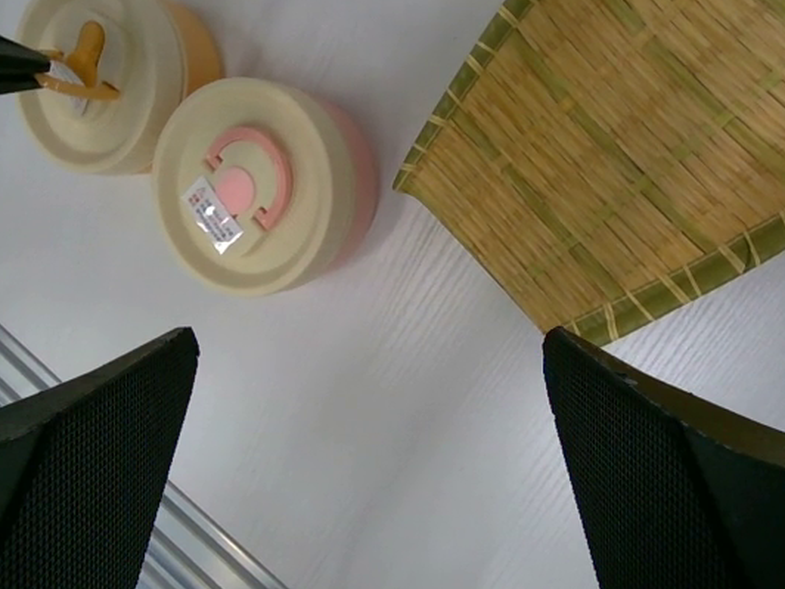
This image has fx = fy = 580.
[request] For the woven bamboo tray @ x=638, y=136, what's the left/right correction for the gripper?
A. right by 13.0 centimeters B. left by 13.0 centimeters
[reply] A
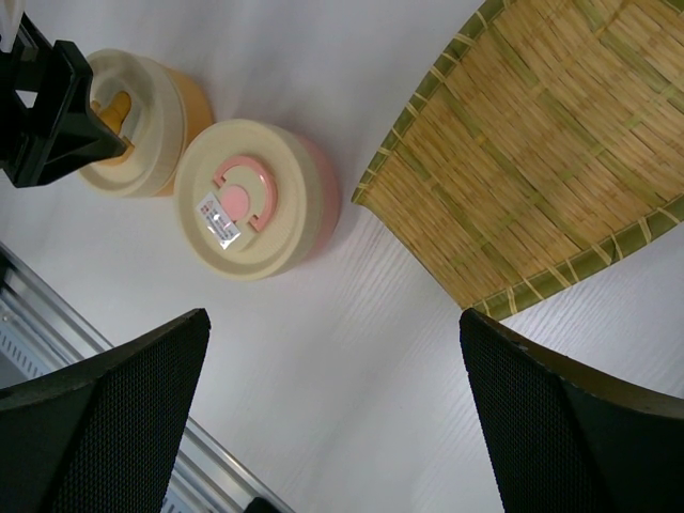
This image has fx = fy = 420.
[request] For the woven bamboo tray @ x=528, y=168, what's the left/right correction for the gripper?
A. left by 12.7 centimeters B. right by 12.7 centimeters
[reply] B
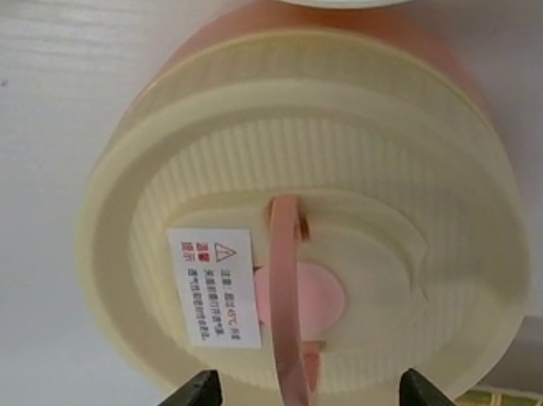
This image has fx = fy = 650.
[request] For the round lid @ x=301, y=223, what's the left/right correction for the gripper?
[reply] Left by 0.1 centimeters.
